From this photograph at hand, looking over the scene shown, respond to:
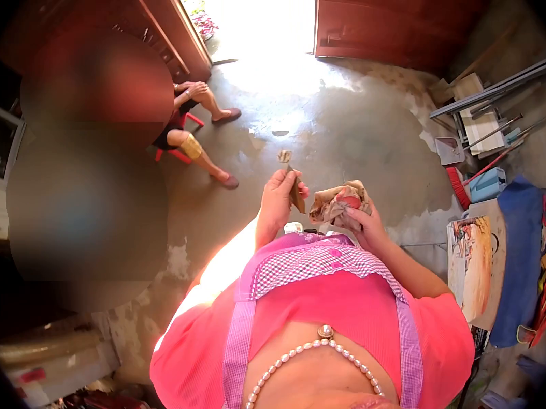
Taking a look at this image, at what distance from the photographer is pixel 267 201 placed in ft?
1.288

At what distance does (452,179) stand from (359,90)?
1011mm

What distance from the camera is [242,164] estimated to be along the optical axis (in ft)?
4.545

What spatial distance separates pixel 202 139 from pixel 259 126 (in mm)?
485

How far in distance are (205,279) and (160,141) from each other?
46.36 inches

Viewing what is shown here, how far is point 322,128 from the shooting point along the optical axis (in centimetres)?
136.2

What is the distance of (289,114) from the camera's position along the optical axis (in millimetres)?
1379

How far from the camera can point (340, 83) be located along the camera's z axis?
1393 millimetres

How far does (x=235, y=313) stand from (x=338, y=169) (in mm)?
1265

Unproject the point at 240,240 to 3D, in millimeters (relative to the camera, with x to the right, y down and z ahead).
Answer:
(-63, 69, 399)

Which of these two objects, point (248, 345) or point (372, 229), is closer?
point (248, 345)

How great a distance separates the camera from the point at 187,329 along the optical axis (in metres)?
0.203

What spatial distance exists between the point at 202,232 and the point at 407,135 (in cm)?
163.5

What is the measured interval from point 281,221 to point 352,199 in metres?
0.146

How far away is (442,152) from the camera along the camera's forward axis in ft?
3.848

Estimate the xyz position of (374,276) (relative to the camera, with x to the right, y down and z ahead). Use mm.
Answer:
(115, 82, 208)

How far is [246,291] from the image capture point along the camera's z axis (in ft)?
0.792

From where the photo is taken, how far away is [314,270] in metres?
0.226

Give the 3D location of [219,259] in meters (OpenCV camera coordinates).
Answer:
(-0.103, 0.107, 0.389)
